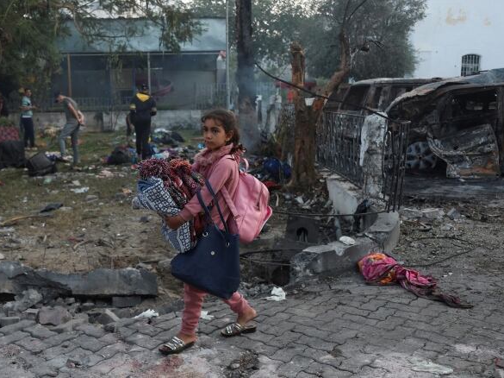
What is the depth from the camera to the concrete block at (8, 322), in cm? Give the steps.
Opposite edges: (0, 323), (20, 317)
True size across the view ~ 14.8 cm
Apparent size = sqrt((20 - 0)**2 + (323 - 317)**2) = 21 px
Focal length ~ 530 px
Distance = focal length * true size / apparent size = 530 * 14.8 / 21 = 373.5 cm
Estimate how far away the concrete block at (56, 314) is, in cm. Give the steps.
Opposite edges: (36, 318), (71, 315)
True size across the view ~ 24.1 cm
Apparent size = sqrt((71 - 36)**2 + (318 - 315)**2) = 35 px
Distance = focal length * true size / apparent size = 530 * 24.1 / 35 = 364.9 cm
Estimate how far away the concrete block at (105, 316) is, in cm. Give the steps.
Opposite edges: (88, 320), (119, 318)
True size across the view ~ 21.6 cm
Apparent size = sqrt((119 - 88)**2 + (320 - 318)**2) = 31 px
Distance = focal length * true size / apparent size = 530 * 21.6 / 31 = 369.3 cm
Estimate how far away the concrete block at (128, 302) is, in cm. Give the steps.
Opposite edges: (111, 302), (141, 301)
True size across the view ~ 25.0 cm
Apparent size = sqrt((141 - 111)**2 + (302 - 301)**2) = 30 px
Distance = focal length * true size / apparent size = 530 * 25.0 / 30 = 441.7 cm
